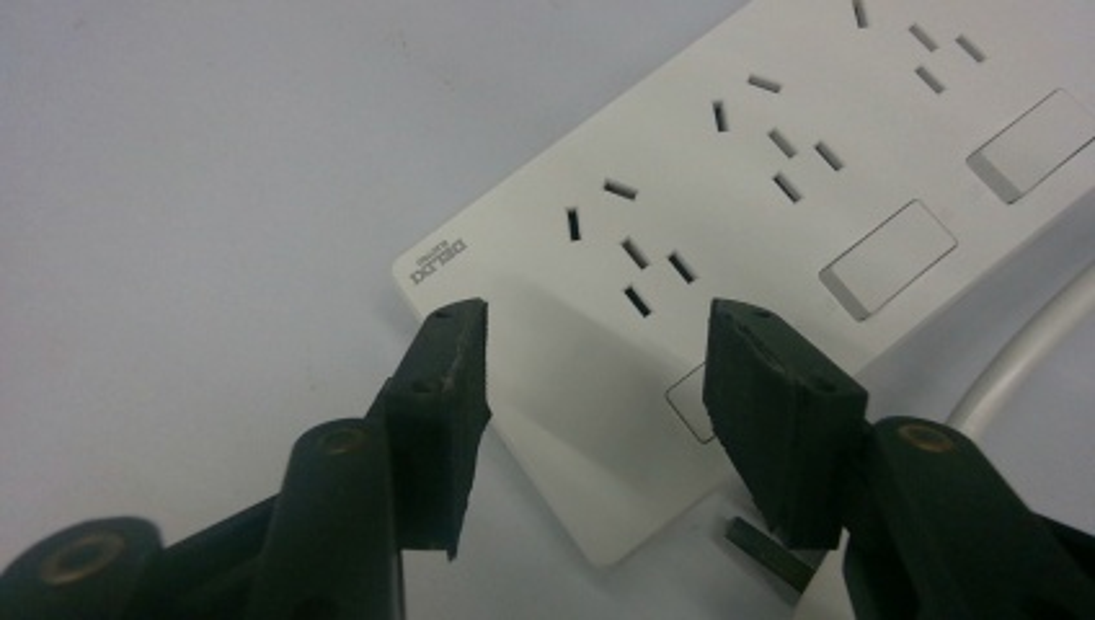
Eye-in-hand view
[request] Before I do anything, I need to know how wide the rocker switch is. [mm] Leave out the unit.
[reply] 14
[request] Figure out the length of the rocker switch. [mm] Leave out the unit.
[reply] 30
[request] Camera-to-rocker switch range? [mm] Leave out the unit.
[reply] 122
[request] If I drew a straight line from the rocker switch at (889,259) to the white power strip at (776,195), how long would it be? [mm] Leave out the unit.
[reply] 28
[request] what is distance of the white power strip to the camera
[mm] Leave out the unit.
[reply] 127
